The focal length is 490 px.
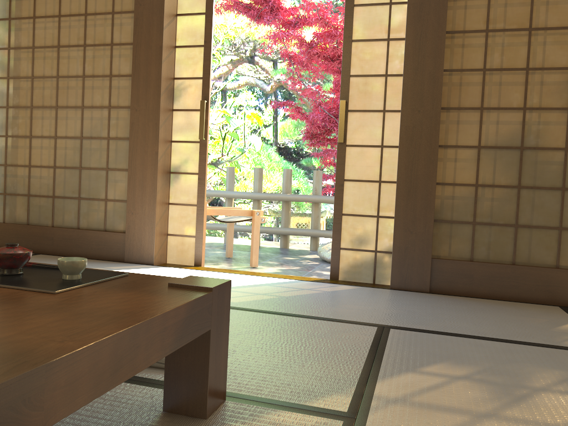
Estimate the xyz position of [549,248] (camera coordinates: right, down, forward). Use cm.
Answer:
(169, 22, 312)

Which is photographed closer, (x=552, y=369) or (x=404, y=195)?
(x=552, y=369)

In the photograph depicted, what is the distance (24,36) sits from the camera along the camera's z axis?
4179 mm

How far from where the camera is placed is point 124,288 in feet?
4.11

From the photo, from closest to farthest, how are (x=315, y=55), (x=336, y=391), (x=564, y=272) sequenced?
(x=336, y=391), (x=564, y=272), (x=315, y=55)

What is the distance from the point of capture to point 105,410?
4.30 ft

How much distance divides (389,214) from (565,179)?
1119 millimetres

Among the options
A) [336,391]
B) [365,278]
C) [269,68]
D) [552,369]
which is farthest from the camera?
[269,68]

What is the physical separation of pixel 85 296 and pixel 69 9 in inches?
145

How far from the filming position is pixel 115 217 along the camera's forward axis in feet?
13.1

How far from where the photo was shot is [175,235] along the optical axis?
395 centimetres

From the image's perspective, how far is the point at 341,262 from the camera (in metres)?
3.60

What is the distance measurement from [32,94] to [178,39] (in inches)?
54.0

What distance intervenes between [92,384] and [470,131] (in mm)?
2979

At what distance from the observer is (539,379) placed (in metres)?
1.72

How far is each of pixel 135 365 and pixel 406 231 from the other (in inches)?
101

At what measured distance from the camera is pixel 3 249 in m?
1.30

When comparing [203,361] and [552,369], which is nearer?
[203,361]

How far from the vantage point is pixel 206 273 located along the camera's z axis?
352 cm

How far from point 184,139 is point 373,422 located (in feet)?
9.89

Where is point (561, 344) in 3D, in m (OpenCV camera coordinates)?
(1.22, 0.58, 2.17)

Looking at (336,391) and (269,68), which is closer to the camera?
(336,391)

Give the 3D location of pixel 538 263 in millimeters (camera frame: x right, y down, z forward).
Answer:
(1627, 324, 3140)
